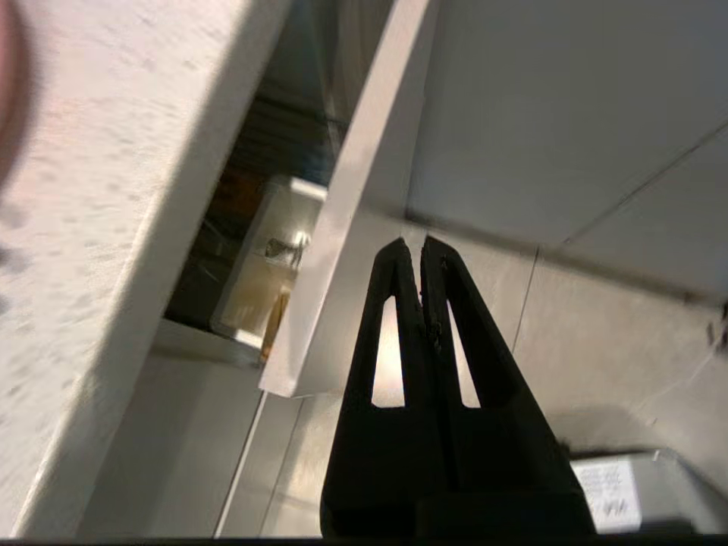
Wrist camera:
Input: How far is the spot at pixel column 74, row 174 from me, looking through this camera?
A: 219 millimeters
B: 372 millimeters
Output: A: 219 millimeters
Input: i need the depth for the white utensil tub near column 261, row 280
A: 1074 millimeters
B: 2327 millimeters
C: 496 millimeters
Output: C: 496 millimeters
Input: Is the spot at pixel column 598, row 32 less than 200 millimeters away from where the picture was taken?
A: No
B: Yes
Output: A: No
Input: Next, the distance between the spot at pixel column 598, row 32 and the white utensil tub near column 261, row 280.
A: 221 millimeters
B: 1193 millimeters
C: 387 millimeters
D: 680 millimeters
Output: C: 387 millimeters
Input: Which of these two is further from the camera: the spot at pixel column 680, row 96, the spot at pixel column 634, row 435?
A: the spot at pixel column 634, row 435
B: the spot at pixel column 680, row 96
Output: A: the spot at pixel column 634, row 435
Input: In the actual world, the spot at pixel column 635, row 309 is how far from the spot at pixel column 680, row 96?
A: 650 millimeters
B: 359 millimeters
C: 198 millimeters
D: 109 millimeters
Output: A: 650 millimeters
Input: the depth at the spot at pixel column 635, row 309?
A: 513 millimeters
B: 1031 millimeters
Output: B: 1031 millimeters
